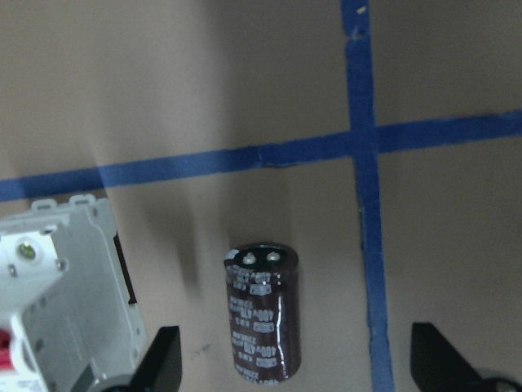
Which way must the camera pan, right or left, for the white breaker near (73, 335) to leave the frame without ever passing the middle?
right

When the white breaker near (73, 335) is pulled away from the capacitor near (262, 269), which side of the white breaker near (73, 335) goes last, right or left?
right

